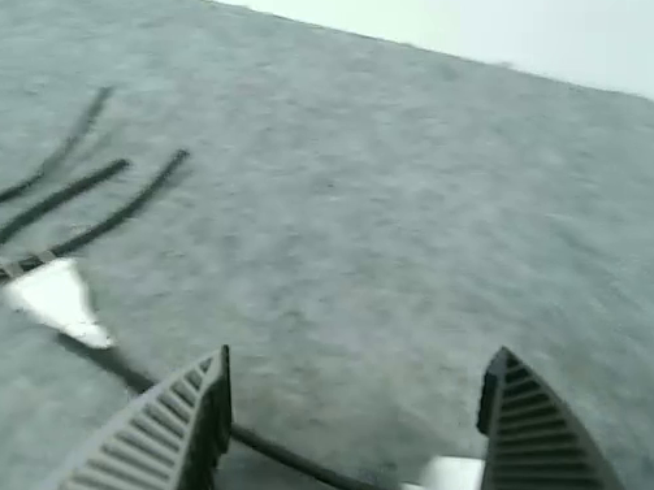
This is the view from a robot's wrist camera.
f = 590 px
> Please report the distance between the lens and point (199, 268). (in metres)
About 0.21 m
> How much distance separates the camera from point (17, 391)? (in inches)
About 7 in
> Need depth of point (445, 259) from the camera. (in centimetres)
About 25 cm
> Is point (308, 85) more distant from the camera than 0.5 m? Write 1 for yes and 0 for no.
0
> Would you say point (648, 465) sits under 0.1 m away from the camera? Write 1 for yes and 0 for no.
0
